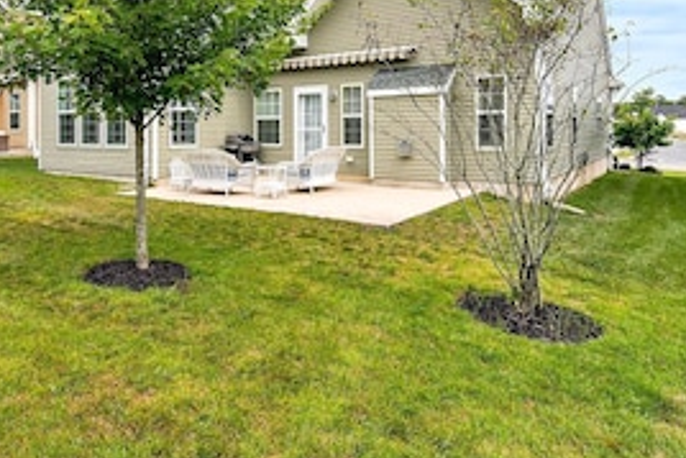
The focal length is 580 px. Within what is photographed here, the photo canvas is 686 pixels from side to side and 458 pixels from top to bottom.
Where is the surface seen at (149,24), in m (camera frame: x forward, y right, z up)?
(5.32, -1.95, 2.05)

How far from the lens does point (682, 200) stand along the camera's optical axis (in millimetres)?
14465

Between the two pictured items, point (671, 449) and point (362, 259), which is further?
point (362, 259)

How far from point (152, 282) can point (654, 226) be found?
8.71m

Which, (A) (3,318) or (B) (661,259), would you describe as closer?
(A) (3,318)

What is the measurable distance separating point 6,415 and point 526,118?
42.1 ft

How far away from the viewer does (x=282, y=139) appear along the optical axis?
16187 millimetres

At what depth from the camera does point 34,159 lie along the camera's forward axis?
21876 mm

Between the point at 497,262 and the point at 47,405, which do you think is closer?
the point at 47,405

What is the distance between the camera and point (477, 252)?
8.29 m

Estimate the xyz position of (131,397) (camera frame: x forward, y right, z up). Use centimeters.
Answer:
(376, -141, -106)

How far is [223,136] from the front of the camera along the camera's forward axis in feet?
54.0

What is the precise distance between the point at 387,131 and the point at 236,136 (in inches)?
176

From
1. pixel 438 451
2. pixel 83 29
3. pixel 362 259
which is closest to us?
pixel 438 451

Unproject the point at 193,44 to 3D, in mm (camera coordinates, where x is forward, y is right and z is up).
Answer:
(5743, -1619, 1960)

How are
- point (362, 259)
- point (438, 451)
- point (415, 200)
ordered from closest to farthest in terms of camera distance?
point (438, 451) → point (362, 259) → point (415, 200)

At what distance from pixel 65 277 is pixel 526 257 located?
471 centimetres

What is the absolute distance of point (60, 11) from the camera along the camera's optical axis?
16.1 ft

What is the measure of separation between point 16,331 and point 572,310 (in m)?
4.97

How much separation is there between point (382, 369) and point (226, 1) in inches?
148

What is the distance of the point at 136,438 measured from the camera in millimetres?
3318

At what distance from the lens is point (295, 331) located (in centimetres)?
507

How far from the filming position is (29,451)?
309cm
